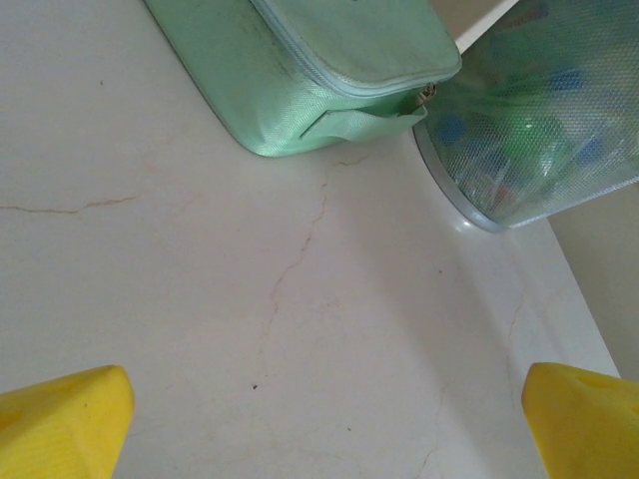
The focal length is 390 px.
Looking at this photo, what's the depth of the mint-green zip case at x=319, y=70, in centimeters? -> about 23.2 cm
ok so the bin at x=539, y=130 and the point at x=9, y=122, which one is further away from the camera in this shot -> the bin at x=539, y=130
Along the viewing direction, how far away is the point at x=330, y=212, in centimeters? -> about 32.0 cm
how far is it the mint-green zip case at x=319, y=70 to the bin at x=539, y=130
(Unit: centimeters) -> about 24.4 cm
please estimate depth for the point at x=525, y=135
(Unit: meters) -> about 0.374 m
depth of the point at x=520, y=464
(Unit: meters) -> about 0.339 m
